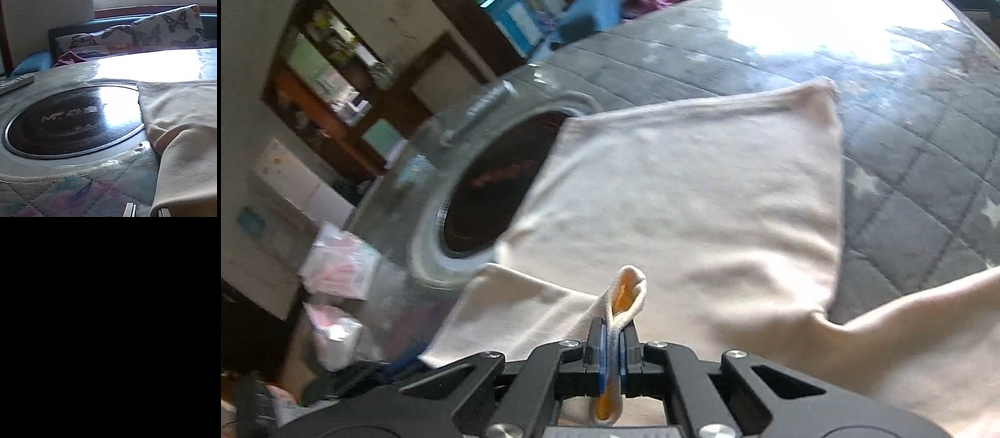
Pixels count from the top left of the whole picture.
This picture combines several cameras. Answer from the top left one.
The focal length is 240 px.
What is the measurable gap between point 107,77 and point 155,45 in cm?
147.6

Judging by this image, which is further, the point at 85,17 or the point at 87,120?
the point at 85,17

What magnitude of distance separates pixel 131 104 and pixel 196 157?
184 mm

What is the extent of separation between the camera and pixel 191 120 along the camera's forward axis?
0.924ft

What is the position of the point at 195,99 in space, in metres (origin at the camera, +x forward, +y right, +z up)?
(0.341, 0.125, 0.015)

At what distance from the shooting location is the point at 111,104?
1.236 feet

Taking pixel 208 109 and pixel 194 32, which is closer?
pixel 208 109

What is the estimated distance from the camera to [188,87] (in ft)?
1.278

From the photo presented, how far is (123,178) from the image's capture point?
8.28 inches

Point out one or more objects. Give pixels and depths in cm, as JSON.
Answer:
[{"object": "remote", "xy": [6, 87], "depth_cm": 52.7}, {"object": "black round hob", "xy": [72, 123], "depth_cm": 33.4}]

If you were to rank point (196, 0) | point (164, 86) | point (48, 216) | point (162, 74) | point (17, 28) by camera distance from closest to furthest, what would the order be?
1. point (48, 216)
2. point (164, 86)
3. point (162, 74)
4. point (17, 28)
5. point (196, 0)

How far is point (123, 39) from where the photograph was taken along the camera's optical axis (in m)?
1.844

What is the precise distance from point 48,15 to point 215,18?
4.742 ft

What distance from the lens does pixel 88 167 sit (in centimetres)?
23.5

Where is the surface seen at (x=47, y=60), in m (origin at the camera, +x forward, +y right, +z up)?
(1.552, -0.403, 0.320)

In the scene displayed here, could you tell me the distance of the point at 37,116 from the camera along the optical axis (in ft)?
1.228

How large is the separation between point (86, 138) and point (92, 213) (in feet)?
0.406

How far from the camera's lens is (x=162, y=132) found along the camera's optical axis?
0.819ft
